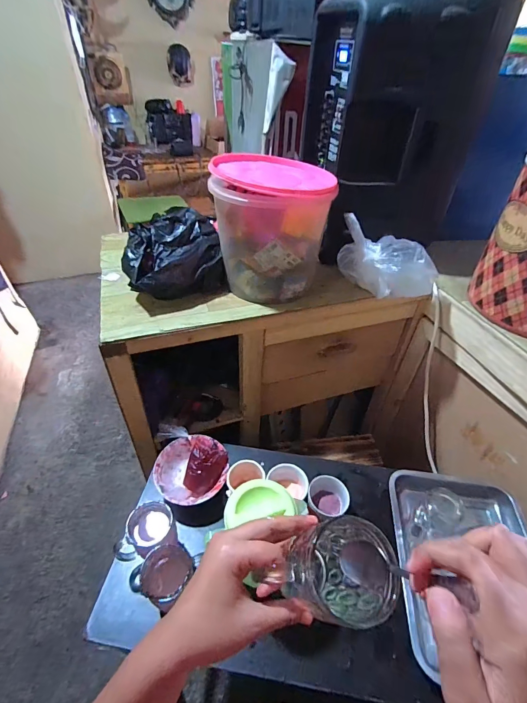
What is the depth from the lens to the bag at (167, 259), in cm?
77.5
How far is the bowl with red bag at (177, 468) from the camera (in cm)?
72.8
